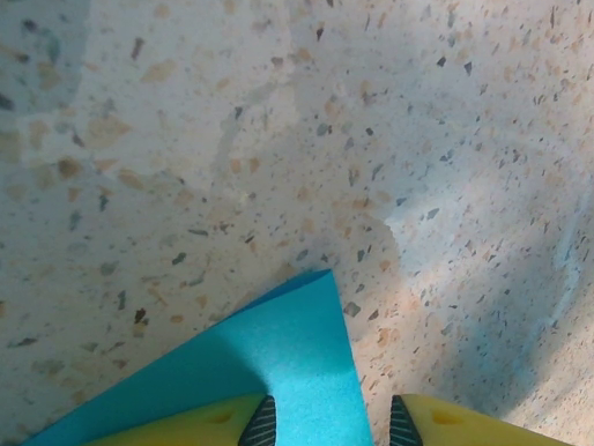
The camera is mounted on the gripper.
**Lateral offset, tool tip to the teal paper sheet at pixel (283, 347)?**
Left by 0.9 centimetres

